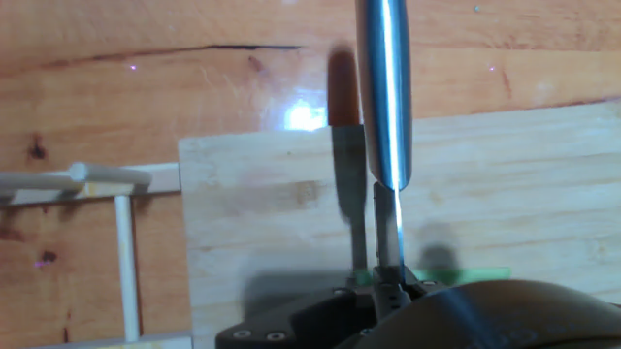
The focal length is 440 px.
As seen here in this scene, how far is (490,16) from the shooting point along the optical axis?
328 millimetres

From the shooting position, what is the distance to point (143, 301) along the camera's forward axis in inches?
11.82

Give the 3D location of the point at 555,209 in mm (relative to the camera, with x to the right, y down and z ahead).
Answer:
(164, 23, 303)

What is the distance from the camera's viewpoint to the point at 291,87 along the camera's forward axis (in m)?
0.32

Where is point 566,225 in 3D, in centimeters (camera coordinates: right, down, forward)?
(17.1, 3.4, 30.3)

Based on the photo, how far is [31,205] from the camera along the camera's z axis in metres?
0.30

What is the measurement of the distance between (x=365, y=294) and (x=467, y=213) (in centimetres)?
18.2

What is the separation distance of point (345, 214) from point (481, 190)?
9.5cm

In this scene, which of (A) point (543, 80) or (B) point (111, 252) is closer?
(B) point (111, 252)

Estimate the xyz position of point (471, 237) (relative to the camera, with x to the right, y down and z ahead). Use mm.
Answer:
(105, 41, 298)

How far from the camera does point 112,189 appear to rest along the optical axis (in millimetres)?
286

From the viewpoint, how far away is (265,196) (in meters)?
0.29

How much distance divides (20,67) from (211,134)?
0.14m

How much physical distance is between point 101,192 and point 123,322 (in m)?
0.09

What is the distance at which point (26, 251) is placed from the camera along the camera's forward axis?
11.75 inches

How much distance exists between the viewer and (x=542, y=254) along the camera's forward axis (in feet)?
0.98

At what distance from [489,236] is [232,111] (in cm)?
19.8

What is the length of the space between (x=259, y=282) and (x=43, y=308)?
0.487 ft

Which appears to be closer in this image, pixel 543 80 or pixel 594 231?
pixel 594 231

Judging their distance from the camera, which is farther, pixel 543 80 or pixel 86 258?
pixel 543 80

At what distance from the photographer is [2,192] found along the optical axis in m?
0.28
